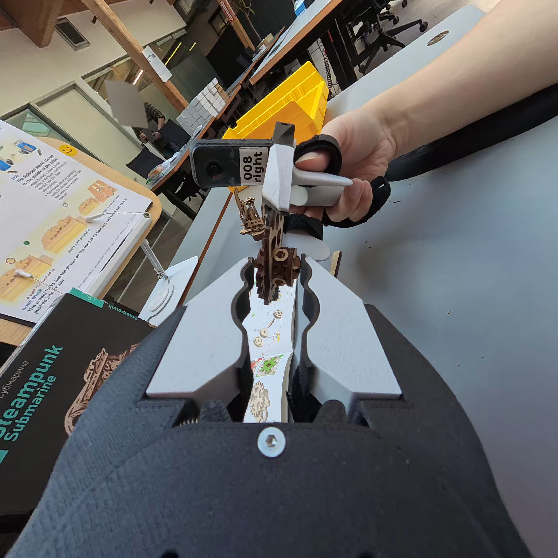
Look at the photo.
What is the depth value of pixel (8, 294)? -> 0.32 m
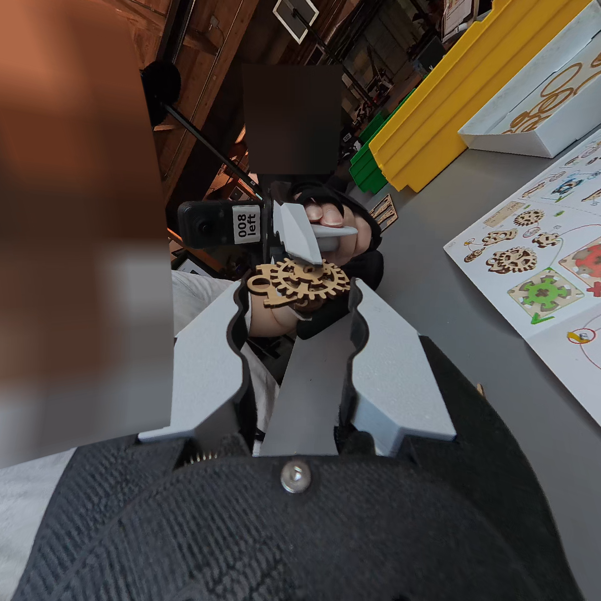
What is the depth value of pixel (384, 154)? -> 0.40 m
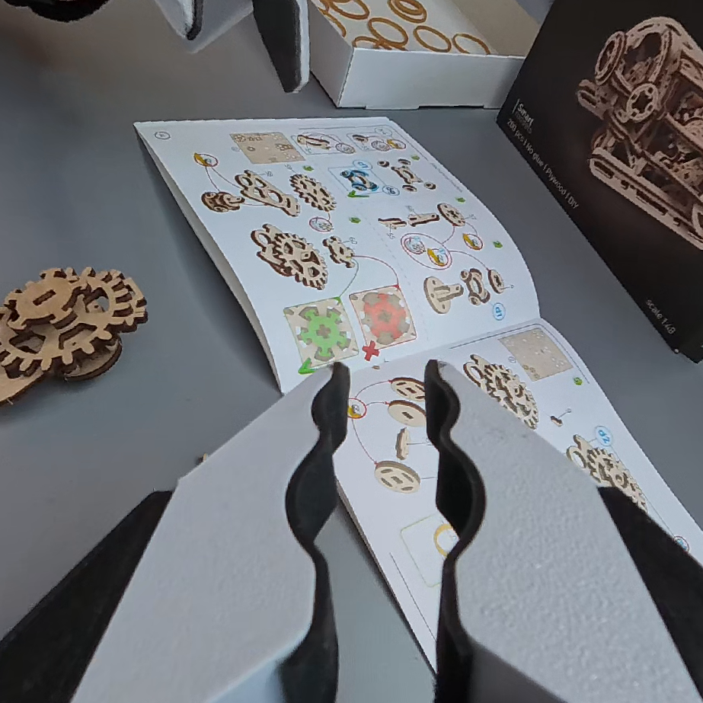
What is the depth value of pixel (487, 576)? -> 0.08 m
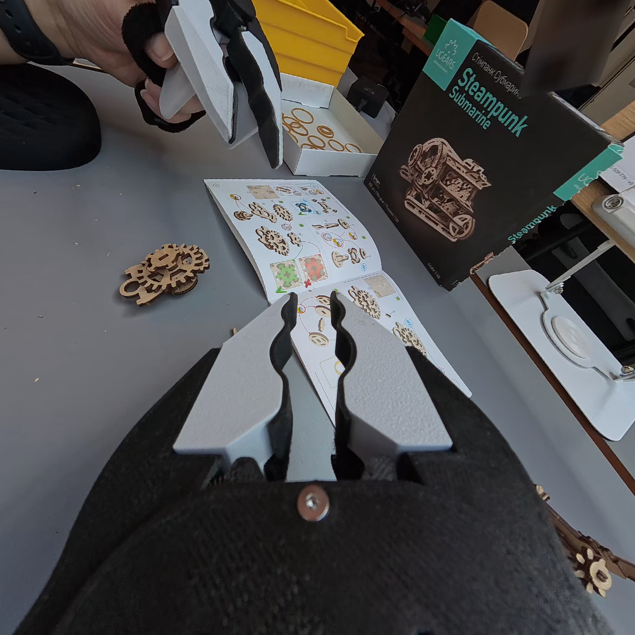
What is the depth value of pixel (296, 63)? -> 0.39 m
